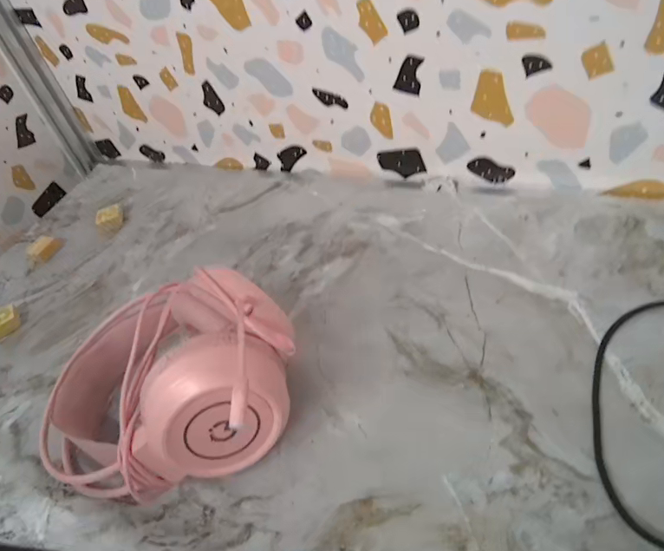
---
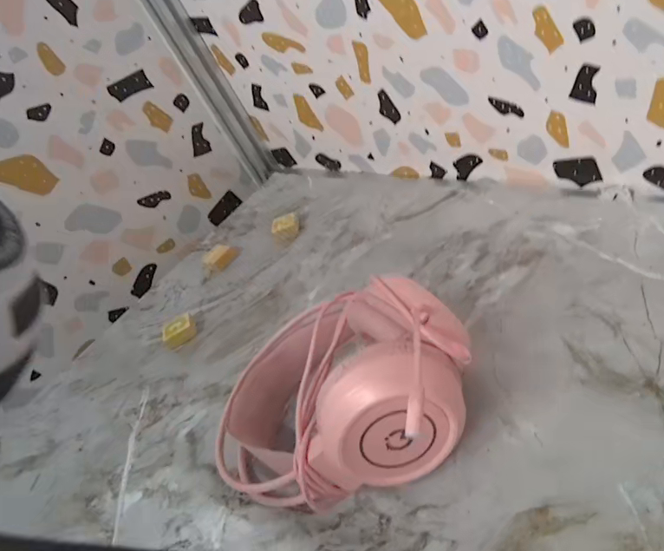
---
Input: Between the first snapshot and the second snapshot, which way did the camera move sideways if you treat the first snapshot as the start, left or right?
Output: Left.
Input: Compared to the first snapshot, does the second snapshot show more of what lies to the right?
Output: No.
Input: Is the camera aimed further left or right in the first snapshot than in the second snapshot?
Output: Right.
